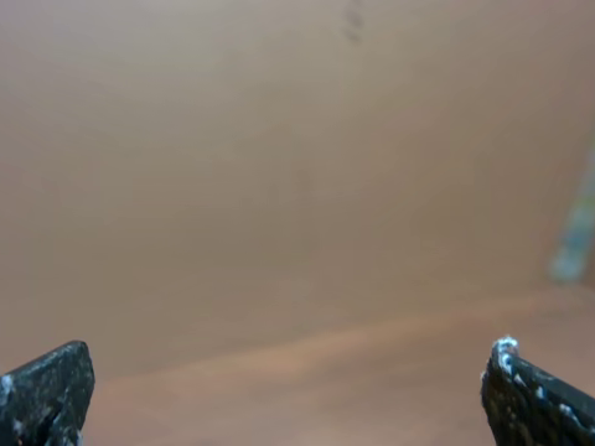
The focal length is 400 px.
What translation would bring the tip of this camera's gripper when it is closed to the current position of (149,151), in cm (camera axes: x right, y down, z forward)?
(-20.0, -13.1, 45.1)

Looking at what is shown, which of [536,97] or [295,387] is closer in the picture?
[295,387]

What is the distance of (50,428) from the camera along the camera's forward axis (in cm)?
8.1

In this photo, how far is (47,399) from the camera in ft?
0.255

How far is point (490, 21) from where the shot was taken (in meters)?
0.684

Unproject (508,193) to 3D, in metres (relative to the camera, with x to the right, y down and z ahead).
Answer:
(0.439, -0.060, 0.838)

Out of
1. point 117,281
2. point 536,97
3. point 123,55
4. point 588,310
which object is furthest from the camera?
point 588,310

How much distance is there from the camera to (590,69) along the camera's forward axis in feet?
2.657

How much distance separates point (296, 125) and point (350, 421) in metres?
0.436

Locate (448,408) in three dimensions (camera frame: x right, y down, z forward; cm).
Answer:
(22.2, 27.3, 59.2)

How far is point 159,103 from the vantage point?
53.1 cm

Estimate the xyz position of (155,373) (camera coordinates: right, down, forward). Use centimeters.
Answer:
(-22.6, 24.0, 63.5)

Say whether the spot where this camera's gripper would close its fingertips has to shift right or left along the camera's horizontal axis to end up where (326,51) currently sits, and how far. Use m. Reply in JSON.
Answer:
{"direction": "right", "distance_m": 0.045}

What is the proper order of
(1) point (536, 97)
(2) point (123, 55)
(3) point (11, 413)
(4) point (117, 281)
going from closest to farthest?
(3) point (11, 413) < (2) point (123, 55) < (4) point (117, 281) < (1) point (536, 97)

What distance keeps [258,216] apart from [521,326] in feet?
1.882

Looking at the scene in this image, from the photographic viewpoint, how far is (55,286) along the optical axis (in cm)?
55.5

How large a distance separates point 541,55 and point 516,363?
0.853 meters

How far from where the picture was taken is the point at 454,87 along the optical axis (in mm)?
700

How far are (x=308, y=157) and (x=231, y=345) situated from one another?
0.346 meters

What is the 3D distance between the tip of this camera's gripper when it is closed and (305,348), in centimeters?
64.3

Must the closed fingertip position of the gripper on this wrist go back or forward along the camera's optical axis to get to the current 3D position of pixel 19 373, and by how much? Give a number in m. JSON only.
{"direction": "back", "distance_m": 0.023}

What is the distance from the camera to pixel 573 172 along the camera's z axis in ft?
2.935

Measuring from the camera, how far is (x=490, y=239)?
86.0 centimetres

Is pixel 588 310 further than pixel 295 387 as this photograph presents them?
Yes

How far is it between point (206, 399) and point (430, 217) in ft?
1.678

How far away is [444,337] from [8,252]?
717mm

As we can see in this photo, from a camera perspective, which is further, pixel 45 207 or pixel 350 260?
pixel 350 260
